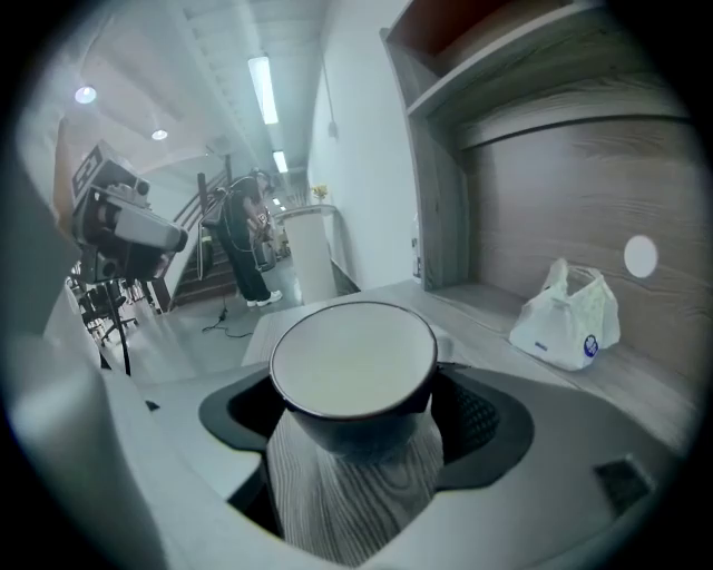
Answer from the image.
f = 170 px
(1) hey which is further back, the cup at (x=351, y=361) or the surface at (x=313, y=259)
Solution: the surface at (x=313, y=259)
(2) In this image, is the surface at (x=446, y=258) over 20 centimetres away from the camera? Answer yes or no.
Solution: yes
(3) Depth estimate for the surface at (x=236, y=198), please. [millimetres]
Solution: 1202 millimetres
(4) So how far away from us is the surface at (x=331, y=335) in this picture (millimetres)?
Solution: 114 millimetres
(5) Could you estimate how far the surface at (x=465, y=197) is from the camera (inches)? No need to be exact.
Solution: 12 inches
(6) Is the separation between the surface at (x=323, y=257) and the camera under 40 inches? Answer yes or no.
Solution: no
